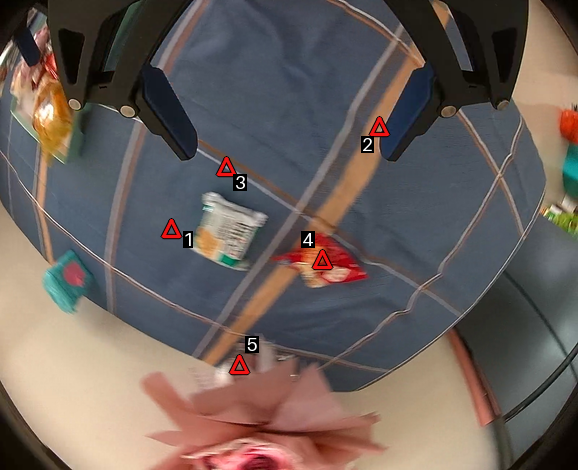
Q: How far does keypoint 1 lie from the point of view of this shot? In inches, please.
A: 9.4 inches.
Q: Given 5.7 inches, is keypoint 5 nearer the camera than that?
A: Nope.
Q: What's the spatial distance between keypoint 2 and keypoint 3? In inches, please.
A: 6.2 inches.
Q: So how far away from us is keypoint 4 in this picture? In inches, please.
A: 8.3 inches.
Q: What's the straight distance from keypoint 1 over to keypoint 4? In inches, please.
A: 7.0 inches.
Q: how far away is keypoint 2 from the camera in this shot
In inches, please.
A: 7.5 inches.
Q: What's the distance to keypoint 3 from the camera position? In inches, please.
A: 8.3 inches.
